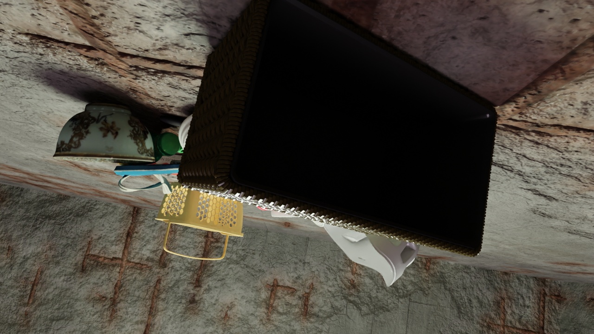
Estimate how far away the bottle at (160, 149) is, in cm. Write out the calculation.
Opposite edges: (122, 164), (180, 143)
Actual span across the line of sight ≈ 12.5 cm
Apparent span = √((180 − 122)² + (164 − 143)²) = 62 px
Focal length ≈ 430 px
Depth = focal length × actual span ÷ apparent span = 430 × 12.5 ÷ 62 = 86.7 cm
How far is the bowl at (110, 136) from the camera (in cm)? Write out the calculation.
Opposite edges: (57, 140), (153, 145)
Actual span across the line of sight ≈ 16.5 cm
Apparent span = √((153 − 57)² + (145 − 140)²) = 96 px
Depth = focal length × actual span ÷ apparent span = 430 × 16.5 ÷ 96 = 73.9 cm
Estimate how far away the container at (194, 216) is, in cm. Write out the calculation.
Opposite edges: (155, 218), (243, 218)
Actual span across the line of sight ≈ 20.8 cm
Apparent span = 243 − 155 = 88 px
Depth = focal length × actual span ÷ apparent span = 430 × 20.8 ÷ 88 = 101.6 cm
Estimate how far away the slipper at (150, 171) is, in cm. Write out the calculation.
Opposite edges: (114, 172), (178, 169)
Actual span across the line of sight ≈ 12.9 cm
Apparent span = √((178 − 114)² + (172 − 169)²) = 64 px
Depth = focal length × actual span ÷ apparent span = 430 × 12.9 ÷ 64 = 86.7 cm
